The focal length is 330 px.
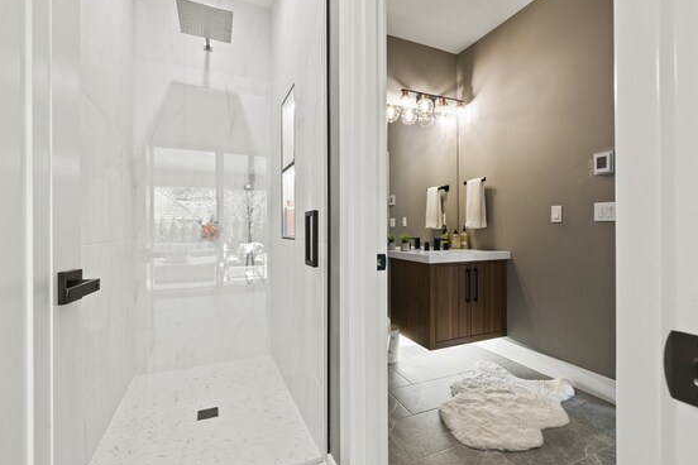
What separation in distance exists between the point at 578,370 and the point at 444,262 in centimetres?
111

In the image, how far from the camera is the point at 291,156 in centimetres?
190

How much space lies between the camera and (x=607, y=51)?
6.49ft

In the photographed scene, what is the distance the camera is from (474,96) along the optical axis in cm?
300

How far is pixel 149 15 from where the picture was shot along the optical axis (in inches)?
81.9

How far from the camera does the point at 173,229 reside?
2.18 meters

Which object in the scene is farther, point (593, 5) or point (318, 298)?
point (593, 5)

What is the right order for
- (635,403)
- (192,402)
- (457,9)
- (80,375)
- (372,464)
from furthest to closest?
(457,9)
(192,402)
(80,375)
(372,464)
(635,403)

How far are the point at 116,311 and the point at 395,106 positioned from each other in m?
2.58

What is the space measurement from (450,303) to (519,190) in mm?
1071

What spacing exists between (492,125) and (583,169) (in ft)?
2.99

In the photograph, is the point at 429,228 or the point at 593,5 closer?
the point at 593,5

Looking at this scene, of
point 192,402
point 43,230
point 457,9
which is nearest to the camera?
point 43,230

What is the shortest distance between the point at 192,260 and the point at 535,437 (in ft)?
7.32

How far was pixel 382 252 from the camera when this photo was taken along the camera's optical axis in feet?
3.64

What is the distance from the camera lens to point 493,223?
9.28ft

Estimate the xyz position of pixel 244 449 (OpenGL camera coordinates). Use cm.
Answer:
(-46, -96, -145)

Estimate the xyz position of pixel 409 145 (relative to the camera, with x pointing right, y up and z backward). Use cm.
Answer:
(58, 83, -309)

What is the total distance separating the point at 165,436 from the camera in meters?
1.54

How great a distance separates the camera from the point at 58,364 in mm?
636

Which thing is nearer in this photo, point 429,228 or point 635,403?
point 635,403

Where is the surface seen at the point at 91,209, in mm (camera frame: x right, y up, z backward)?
(-1112, 102, -1433)

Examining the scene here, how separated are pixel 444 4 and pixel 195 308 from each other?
2.97 m
